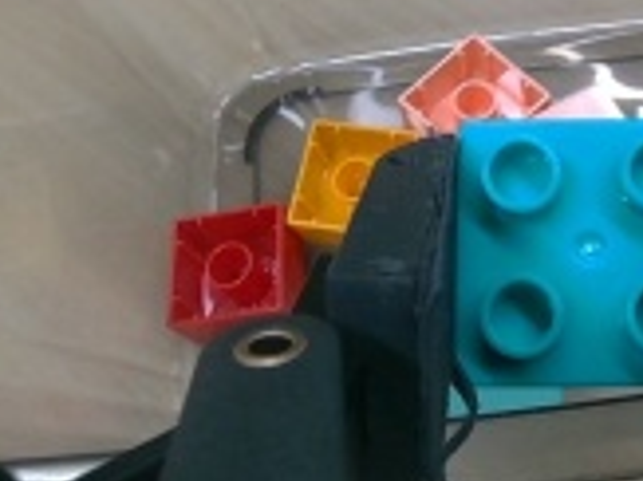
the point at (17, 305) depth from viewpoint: 7.8 in
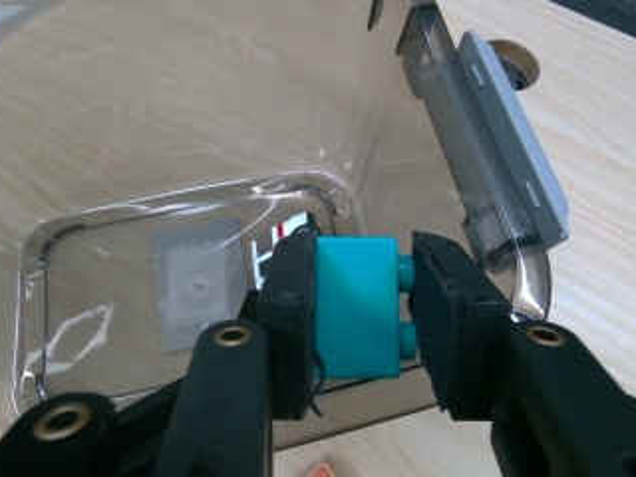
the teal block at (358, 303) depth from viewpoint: 3.7 in
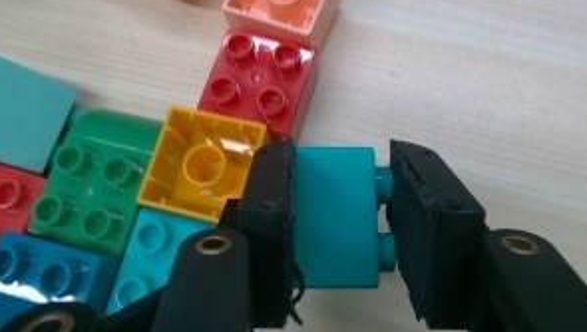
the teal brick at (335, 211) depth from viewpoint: 3.7 in
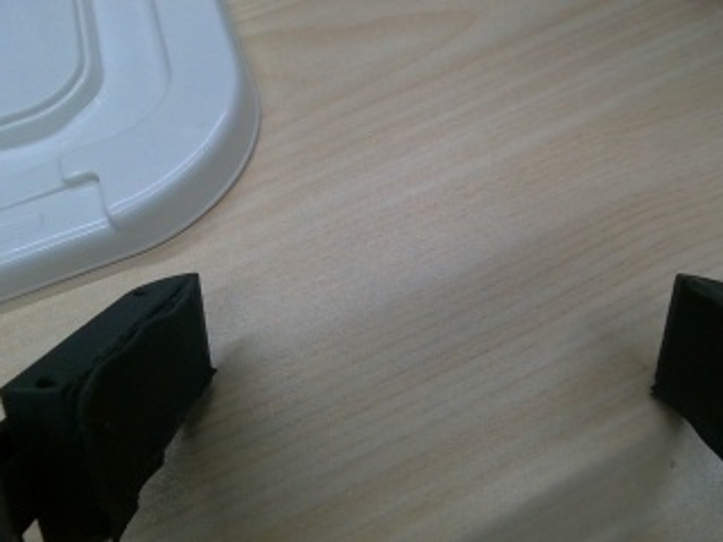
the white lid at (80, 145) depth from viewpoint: 4.5 in
